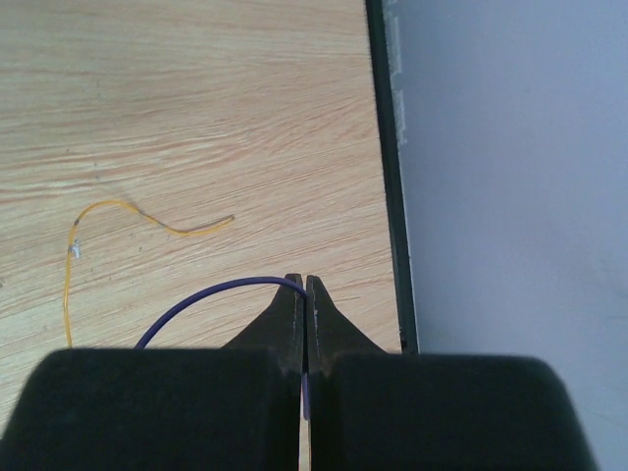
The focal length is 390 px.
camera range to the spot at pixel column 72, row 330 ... 20.9 cm
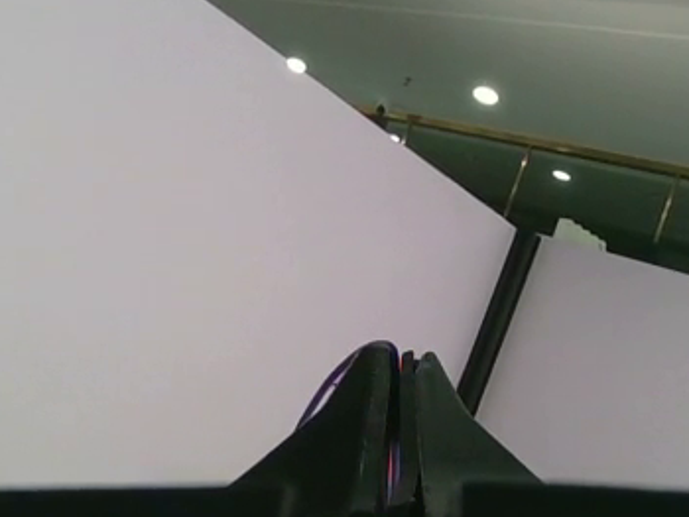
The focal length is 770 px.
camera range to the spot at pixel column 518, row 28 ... 293.8 cm
